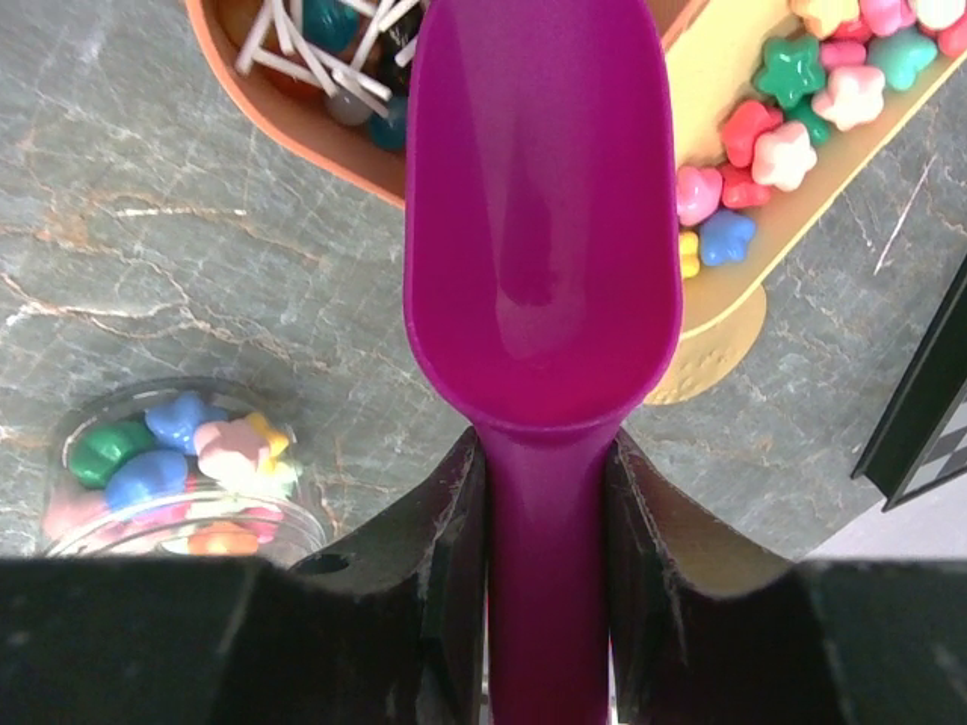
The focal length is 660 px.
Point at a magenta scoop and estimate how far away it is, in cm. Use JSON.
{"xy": [543, 234], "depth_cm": 15.6}
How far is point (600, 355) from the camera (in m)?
0.143
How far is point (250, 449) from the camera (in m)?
0.212
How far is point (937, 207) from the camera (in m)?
0.347
